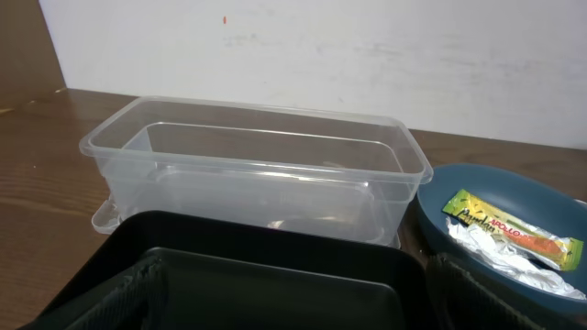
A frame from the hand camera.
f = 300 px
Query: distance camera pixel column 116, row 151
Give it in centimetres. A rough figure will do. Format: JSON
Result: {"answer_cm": 26}
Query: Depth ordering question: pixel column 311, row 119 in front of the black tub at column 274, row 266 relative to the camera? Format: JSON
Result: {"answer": false}
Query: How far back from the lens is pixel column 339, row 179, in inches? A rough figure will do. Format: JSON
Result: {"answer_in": 10}
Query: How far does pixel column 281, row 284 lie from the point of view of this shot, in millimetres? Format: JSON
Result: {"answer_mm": 274}
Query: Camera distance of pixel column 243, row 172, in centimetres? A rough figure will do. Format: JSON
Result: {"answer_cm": 27}
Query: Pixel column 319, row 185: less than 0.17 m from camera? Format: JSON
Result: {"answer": false}
